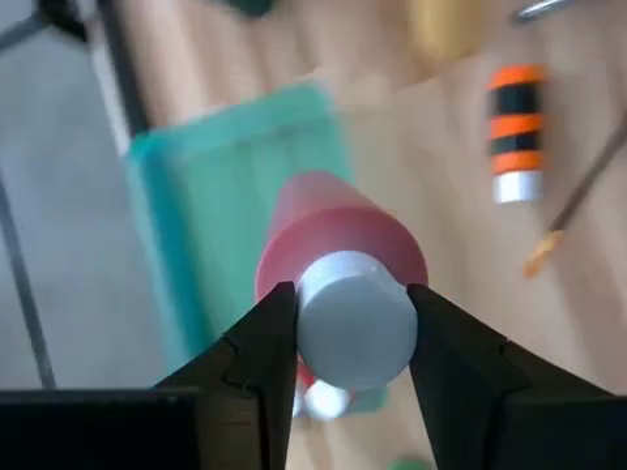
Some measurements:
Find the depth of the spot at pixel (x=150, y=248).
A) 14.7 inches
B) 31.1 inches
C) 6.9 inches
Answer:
A)
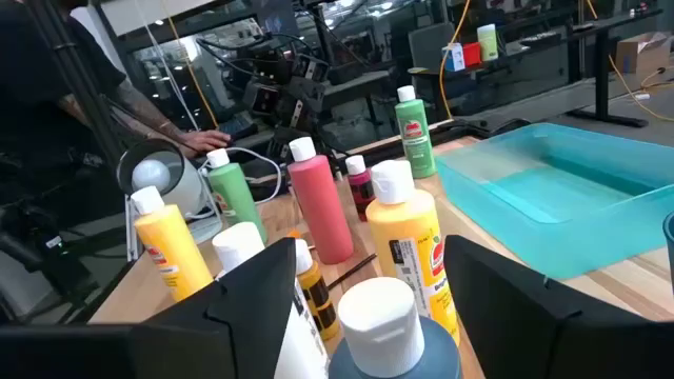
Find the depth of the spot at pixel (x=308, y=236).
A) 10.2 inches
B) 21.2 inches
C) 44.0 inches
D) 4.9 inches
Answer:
B)
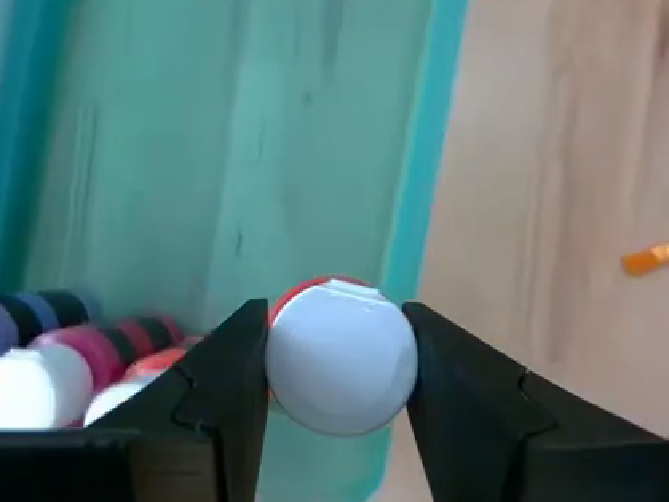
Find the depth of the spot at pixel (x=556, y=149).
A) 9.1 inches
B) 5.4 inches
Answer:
A)
